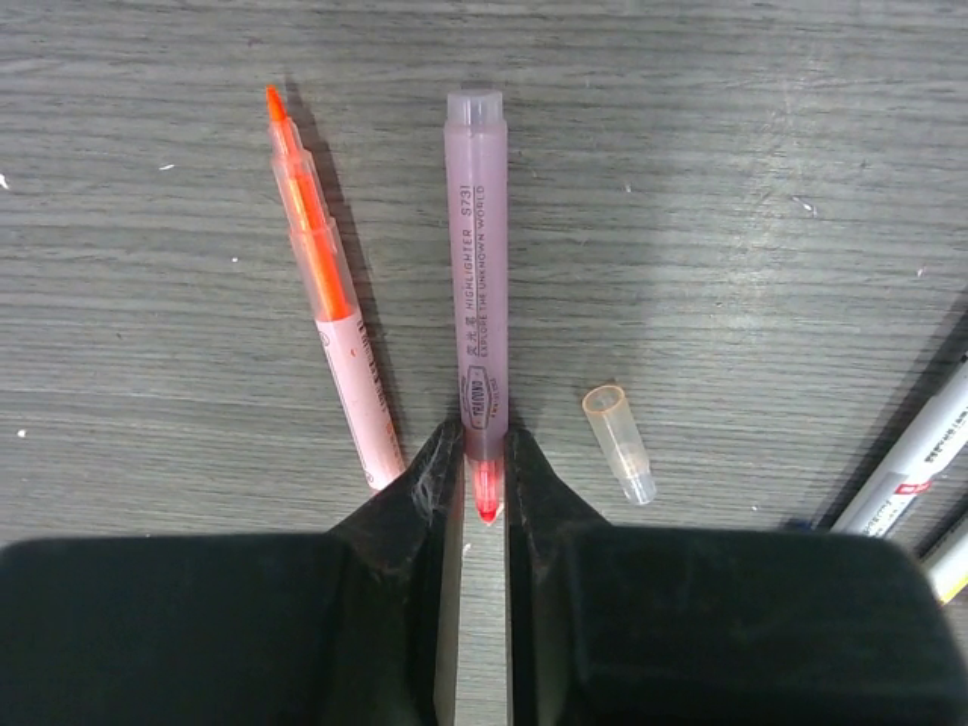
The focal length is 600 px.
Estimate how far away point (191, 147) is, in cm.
11.6
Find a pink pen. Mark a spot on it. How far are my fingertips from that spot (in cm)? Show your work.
Where the fingertips would meet: pixel (475, 433), depth ≈ 14.9 cm
Pink pen: pixel (475, 132), depth ≈ 10.3 cm
Ahead = object depth - fingertip depth = 10.3 - 14.9 = -4.6 cm
Right of the fingertips ≈ 0.1 cm
Down from the fingertips ≈ -5.8 cm
Straight-line distance = √(ahead² + right² + down²) = √((-4.6)² + 0.1² + (-5.8)²) = 7.4 cm
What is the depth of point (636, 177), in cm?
11.4
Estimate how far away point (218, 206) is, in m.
0.12
